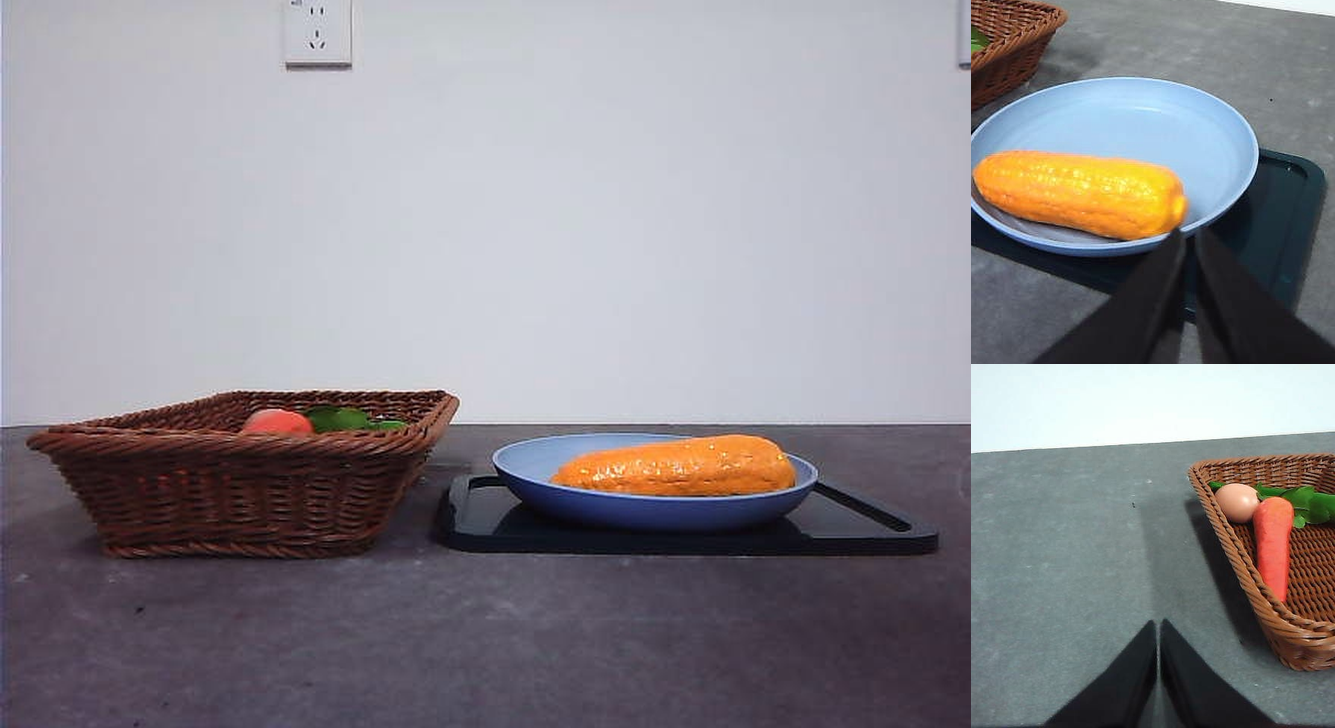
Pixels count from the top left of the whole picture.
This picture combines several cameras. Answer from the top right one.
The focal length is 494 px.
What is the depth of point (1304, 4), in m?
0.709
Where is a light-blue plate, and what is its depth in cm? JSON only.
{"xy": [1146, 126], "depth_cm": 40.6}
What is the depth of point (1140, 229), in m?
0.271
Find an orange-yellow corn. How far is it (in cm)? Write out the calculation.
Location: (1082, 191)
Endpoints: (974, 183), (1186, 206)
Apparent size = sqrt((1186 - 974)^2 + (206 - 183)^2) = 213 px
Actual size: about 12.9 cm
Distance from the camera = focal length * actual size / apparent size = 494 * 12.9 / 213 = 29.9 cm
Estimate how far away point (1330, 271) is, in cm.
29.0
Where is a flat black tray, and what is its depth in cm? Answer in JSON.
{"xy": [1288, 189], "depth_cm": 35.1}
